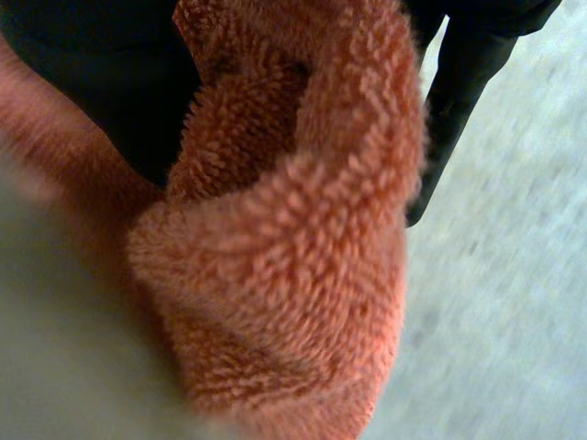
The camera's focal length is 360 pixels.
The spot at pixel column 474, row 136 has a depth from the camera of 514 mm.
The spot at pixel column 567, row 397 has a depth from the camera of 438 mm.
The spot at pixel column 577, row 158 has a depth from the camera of 510 mm.
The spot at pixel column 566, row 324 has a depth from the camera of 457 mm.
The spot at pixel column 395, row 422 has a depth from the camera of 427 mm.
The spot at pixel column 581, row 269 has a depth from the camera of 474 mm.
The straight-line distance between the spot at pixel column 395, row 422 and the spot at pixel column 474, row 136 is 395 mm.
